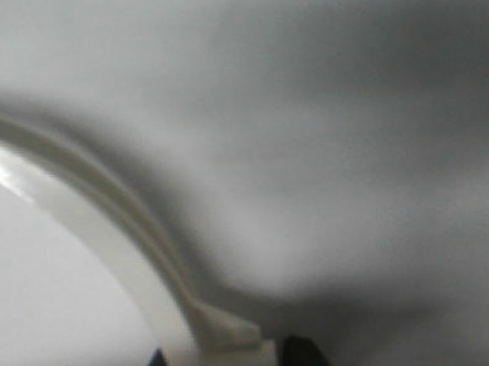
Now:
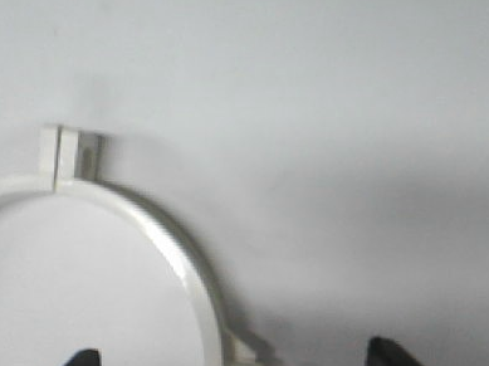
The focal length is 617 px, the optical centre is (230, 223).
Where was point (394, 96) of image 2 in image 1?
out of view
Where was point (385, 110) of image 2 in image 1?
out of view
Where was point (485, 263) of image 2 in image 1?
out of view
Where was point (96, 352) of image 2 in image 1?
on the gripper
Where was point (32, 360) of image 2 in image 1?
out of view
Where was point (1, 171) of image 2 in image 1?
out of view
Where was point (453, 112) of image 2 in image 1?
out of view
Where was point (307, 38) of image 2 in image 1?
out of view
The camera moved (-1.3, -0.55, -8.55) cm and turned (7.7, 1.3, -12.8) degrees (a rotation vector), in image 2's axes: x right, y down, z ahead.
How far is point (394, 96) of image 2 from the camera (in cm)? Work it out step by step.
In image 1: out of view, so can't triangulate
Estimated depth ≈ 19.8 cm
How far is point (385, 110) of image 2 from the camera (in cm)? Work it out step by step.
In image 1: out of view, so can't triangulate
Estimated depth ≈ 19.8 cm
